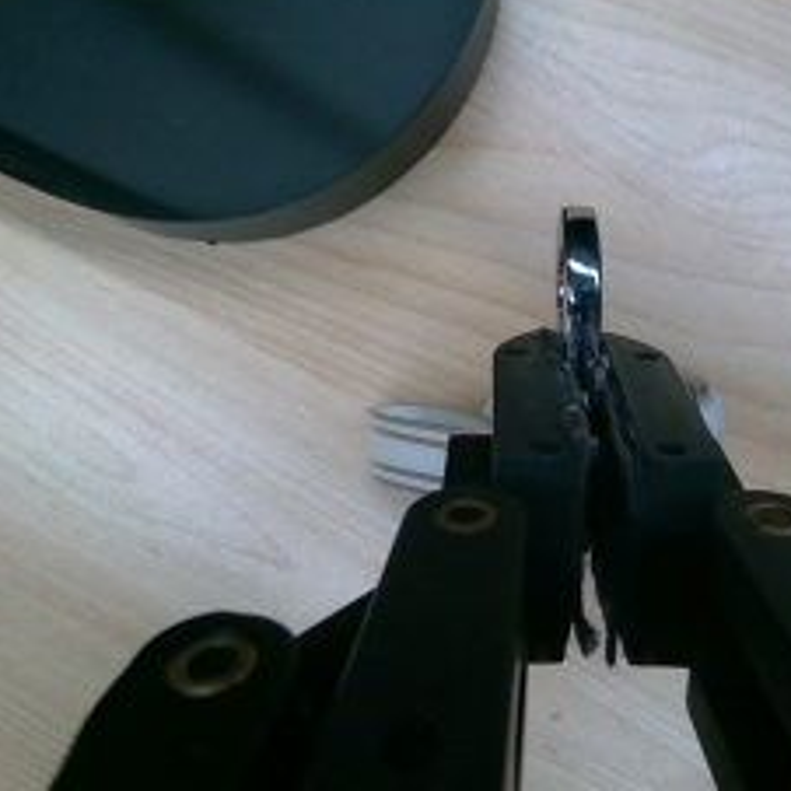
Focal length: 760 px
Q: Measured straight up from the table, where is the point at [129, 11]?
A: 0.0 centimetres
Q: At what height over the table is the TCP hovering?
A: 9.8 centimetres
